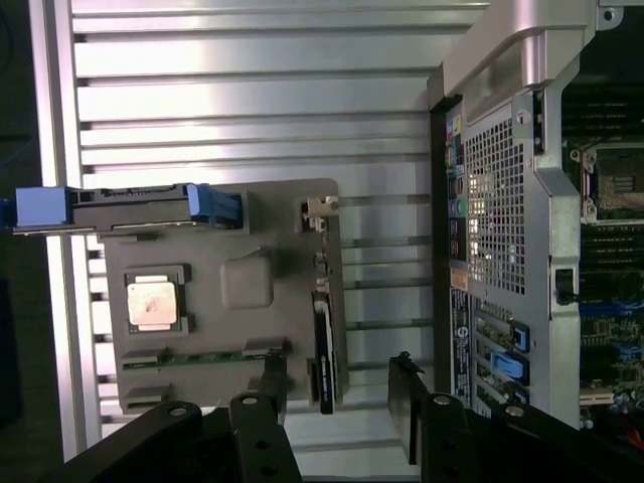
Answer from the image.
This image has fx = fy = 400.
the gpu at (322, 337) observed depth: 297 millimetres
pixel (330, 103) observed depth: 369 millimetres
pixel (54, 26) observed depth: 361 millimetres
